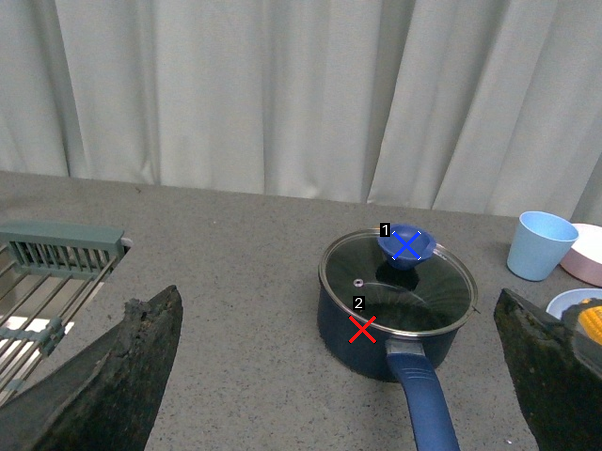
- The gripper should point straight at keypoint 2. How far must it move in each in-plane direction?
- Right: 4.9 centimeters / down: 19.1 centimeters.
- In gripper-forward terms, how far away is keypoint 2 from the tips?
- 18.2 centimeters.
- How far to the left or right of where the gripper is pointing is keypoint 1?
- Right: 10.1 centimeters.
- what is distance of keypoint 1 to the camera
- 38.9 centimeters.
